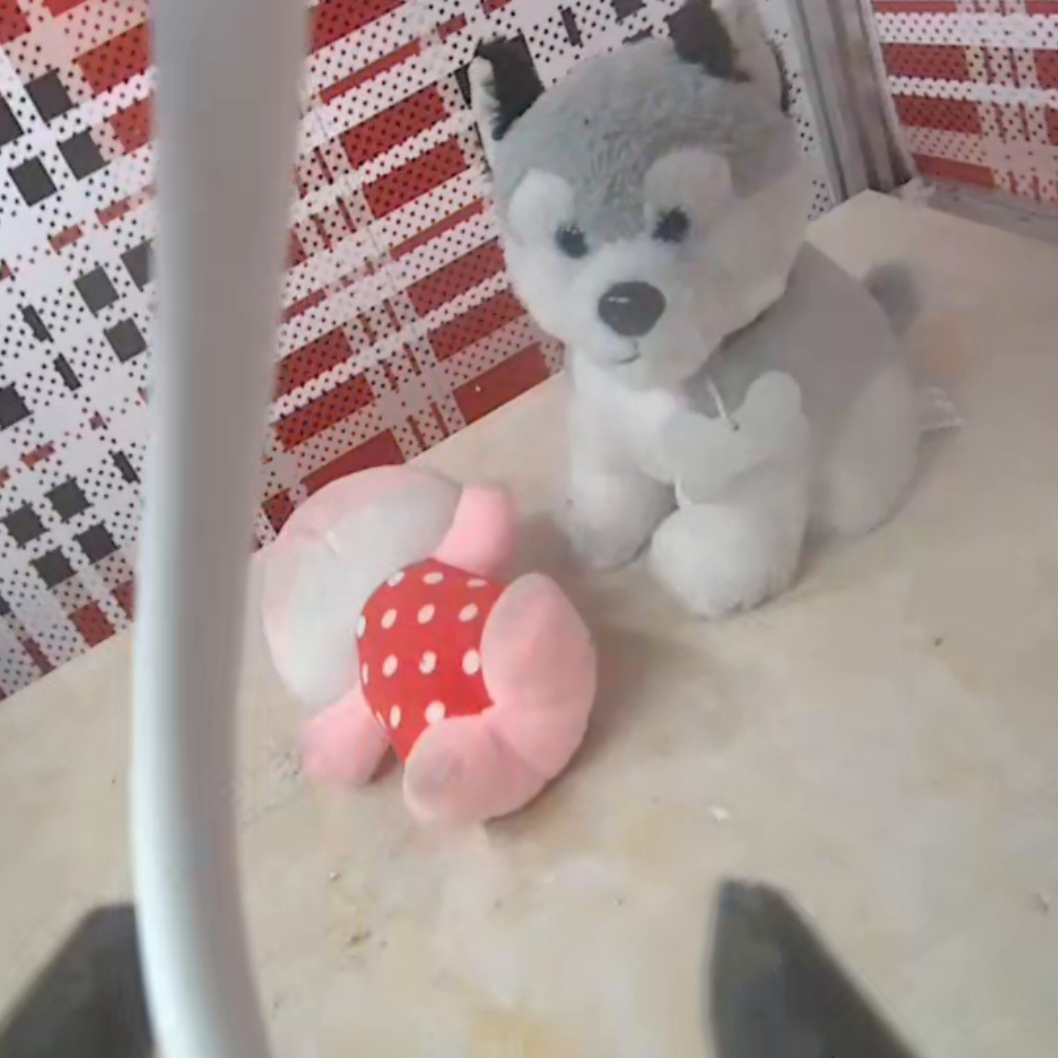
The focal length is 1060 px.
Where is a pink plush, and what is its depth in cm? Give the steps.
Pixel: (436, 660)
Opposite edges: (378, 468), (480, 818)
Size in the image = √((480 − 378)² + (818 − 468)²) = 365 px
Real size ≈ 15.3 cm
Depth = focal length × real size / size in the image = 1060 × 15.3 / 365 = 44.4 cm
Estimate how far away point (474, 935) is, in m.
0.375
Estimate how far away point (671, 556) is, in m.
0.447
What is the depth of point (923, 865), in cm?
32.8
